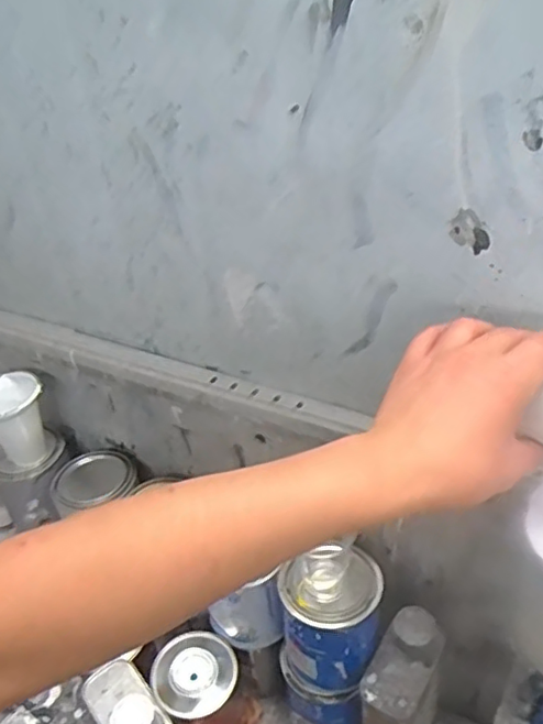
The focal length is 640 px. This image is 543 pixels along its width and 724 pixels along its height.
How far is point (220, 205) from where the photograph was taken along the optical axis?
0.558 metres

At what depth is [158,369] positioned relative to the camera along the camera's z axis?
2.285 ft

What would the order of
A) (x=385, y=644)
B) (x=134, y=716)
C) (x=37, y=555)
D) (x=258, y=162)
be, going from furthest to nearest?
1. (x=385, y=644)
2. (x=134, y=716)
3. (x=258, y=162)
4. (x=37, y=555)

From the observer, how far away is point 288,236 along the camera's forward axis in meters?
0.532

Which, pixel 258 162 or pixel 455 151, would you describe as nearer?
pixel 455 151

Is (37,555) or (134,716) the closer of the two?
(37,555)

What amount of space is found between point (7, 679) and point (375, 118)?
1.292 feet

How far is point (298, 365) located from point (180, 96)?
253 millimetres

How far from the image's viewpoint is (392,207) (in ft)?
1.558

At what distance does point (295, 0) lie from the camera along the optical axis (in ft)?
1.404

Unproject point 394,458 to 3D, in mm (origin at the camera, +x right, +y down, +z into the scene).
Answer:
(65, 51, 340)

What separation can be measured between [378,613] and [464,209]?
0.448m

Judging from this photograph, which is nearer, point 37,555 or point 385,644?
point 37,555

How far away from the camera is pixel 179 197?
1.887ft

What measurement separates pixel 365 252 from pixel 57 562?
0.326m

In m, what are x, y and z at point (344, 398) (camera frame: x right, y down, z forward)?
(0.068, 0.035, 0.599)

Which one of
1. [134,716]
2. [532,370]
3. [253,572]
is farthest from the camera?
[134,716]

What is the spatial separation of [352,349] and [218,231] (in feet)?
0.518

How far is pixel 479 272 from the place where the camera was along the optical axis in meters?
0.467

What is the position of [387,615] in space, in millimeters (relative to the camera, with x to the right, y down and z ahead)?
(128, 279, 699)

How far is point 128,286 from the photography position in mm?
668

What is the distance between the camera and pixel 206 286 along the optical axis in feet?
2.037

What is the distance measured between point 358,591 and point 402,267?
35.4 cm
